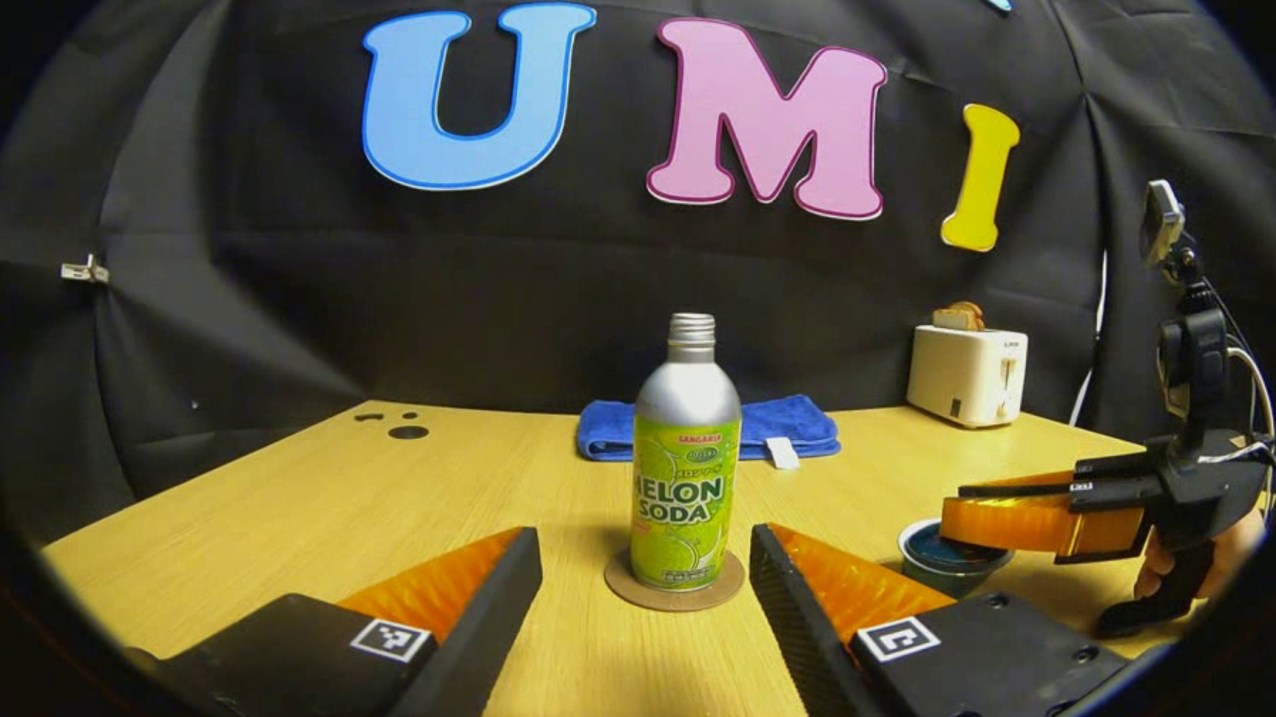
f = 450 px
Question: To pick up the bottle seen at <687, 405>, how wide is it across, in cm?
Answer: 5.5 centimetres

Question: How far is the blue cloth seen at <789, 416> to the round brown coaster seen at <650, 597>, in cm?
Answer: 36.7 centimetres

